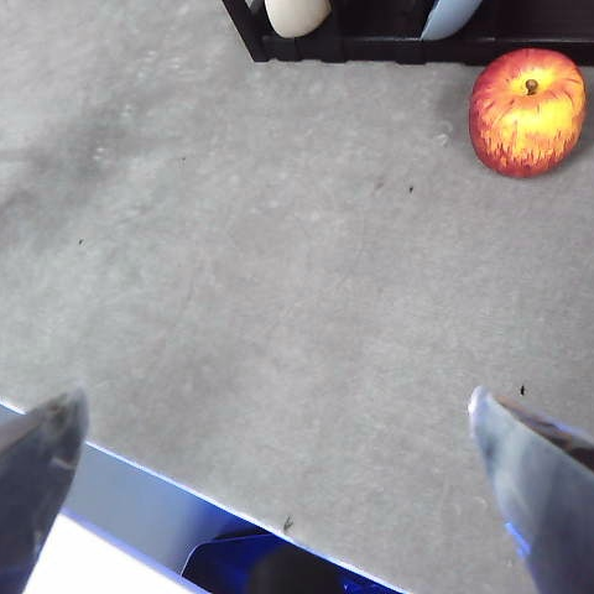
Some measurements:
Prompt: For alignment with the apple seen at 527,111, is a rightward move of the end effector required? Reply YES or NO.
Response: YES

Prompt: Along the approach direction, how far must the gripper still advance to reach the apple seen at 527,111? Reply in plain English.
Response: In the gripper's forward direction, the gap from the tips to the apple seen at 527,111 measures 0.238 m.

